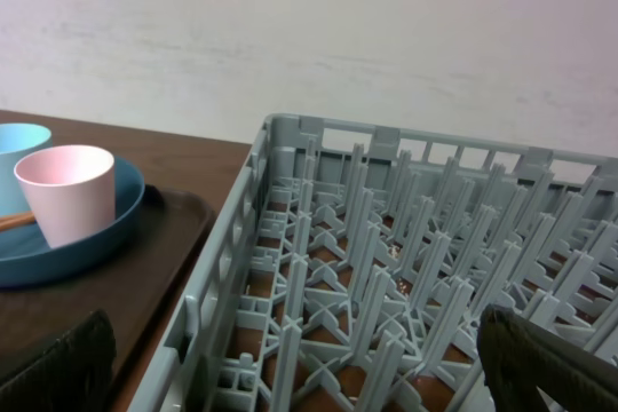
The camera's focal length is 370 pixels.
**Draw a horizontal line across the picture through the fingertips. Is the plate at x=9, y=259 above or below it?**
Above.

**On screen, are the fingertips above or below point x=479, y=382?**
Above.

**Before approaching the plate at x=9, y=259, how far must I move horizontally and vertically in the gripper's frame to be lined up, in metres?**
0.202m to the left, 0.075m down.

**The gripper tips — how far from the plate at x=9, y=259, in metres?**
~0.264m.

